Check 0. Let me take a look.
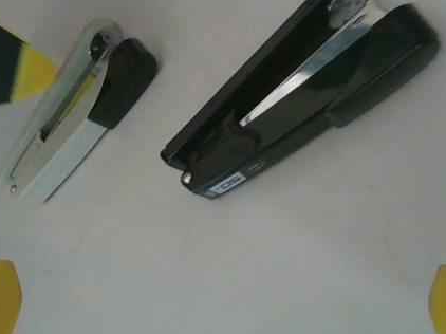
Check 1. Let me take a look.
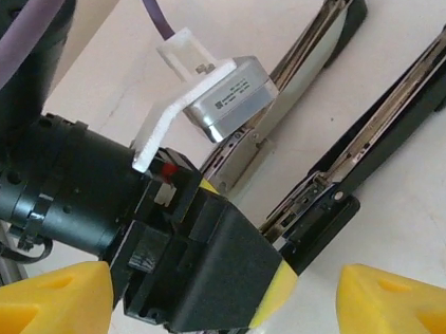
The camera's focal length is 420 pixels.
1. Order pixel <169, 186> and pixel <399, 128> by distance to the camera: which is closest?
Pixel <169, 186>.
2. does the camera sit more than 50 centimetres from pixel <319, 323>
No.
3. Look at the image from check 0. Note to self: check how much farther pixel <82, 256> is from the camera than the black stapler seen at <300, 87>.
7.8 centimetres.
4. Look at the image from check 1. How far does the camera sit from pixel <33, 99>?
14.8 centimetres.
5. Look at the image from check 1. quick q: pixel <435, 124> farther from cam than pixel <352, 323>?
Yes.
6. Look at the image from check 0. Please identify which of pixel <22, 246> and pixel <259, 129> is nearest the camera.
Pixel <259, 129>.
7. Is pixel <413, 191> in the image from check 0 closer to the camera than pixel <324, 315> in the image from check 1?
Yes.
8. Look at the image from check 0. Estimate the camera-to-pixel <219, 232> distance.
23.7 centimetres.
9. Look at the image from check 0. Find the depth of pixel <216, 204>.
24.4 centimetres.
